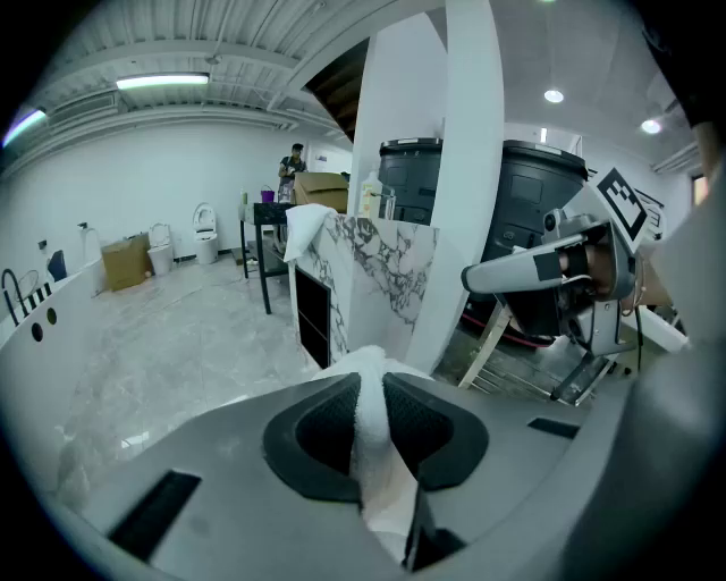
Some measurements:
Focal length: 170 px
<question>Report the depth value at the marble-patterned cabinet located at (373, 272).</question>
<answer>That's 466 mm.</answer>
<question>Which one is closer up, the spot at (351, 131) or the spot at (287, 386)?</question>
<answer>The spot at (287, 386) is in front.</answer>
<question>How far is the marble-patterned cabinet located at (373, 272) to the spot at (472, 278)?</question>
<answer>345 mm</answer>
